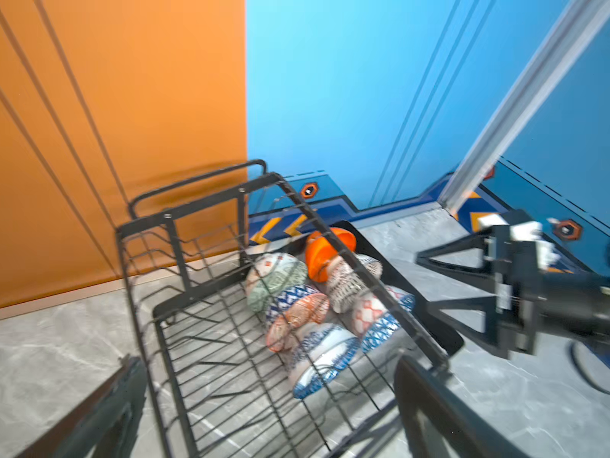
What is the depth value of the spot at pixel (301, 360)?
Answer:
Around 13 in
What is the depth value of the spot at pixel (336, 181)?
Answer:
Around 22 in
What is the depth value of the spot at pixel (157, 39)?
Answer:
Around 10 in
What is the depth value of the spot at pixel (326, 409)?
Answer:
Around 16 in
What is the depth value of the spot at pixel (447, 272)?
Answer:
Around 11 in
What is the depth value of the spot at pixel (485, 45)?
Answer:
Around 19 in
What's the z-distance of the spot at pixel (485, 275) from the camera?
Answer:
Around 10 in
